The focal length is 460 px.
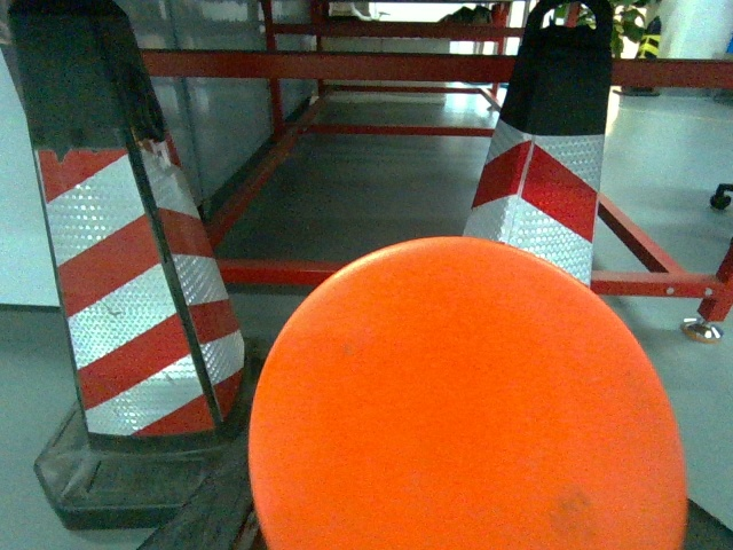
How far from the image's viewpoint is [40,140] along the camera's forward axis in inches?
19.34

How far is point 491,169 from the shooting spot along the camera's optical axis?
0.626m

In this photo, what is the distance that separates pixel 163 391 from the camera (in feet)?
2.096

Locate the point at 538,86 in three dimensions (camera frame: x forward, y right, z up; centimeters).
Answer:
(53.1, 19.0, 23.3)

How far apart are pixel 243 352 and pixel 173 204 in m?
0.301

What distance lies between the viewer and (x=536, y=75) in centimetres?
53.2

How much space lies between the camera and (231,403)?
72.5 centimetres

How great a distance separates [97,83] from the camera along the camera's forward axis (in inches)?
18.82

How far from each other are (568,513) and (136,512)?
2.387 feet

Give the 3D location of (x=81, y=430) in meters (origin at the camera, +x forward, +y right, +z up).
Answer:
(0.719, -0.454, -0.222)

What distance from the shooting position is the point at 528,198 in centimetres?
57.0

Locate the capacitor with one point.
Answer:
(465, 401)

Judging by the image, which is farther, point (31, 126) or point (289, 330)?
point (31, 126)

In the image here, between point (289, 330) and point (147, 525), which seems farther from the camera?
point (147, 525)

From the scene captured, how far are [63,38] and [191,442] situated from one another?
0.531 metres

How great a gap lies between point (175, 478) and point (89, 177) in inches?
16.72

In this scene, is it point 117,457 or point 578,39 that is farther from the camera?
point 117,457

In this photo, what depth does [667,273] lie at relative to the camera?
3.416 ft
